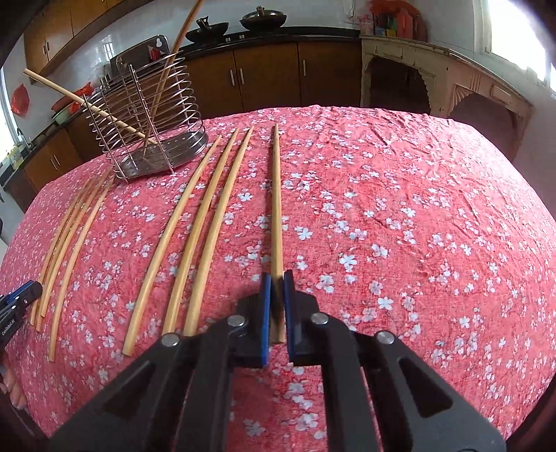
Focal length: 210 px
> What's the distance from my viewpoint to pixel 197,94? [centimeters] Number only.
108.1
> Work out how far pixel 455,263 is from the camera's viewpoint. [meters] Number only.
0.120
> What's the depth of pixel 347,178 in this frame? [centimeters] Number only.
19.0
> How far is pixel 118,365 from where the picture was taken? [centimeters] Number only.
9.2
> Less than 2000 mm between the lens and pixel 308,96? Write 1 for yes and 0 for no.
1
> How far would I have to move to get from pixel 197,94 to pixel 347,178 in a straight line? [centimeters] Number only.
131.2
